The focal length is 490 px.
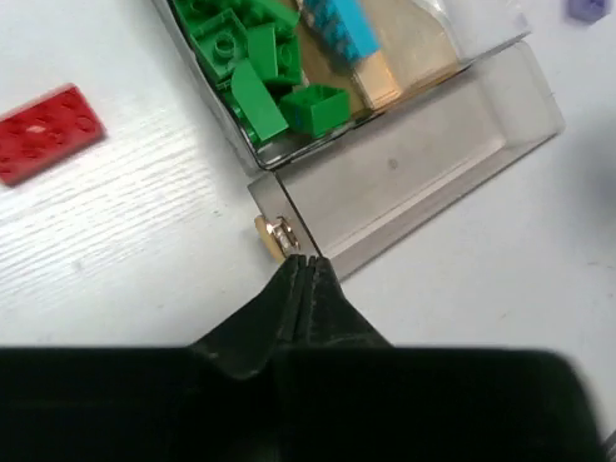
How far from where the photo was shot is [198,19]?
320 millimetres

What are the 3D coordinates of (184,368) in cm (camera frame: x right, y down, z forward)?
(-1.0, 1.2, 4.2)

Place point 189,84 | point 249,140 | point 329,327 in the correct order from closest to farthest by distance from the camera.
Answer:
point 329,327, point 249,140, point 189,84

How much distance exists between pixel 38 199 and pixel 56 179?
0.62 inches

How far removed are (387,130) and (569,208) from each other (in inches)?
7.76

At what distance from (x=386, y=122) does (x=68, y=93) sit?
222 millimetres

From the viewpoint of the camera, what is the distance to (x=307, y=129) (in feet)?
0.999

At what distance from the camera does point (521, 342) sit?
41.7 cm

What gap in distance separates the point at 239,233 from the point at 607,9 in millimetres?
406

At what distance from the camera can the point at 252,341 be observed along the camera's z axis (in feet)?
0.277

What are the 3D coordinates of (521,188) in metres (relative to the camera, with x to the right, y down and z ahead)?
(0.189, -0.038, 0.424)

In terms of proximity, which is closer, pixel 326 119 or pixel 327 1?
pixel 326 119

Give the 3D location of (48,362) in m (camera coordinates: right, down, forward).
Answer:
(-0.018, 0.009, 0.035)

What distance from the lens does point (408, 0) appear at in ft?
1.294

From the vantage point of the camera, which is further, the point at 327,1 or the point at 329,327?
the point at 327,1

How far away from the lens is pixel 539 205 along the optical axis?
430 millimetres

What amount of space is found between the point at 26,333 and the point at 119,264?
0.063m

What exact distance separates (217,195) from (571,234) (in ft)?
1.058

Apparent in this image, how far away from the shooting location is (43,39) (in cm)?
30.2

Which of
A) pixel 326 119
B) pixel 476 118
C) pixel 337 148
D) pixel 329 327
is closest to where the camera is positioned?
pixel 329 327

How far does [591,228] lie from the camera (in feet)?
1.476

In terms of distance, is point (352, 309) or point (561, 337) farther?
point (561, 337)

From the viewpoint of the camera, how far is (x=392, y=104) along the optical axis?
319 mm
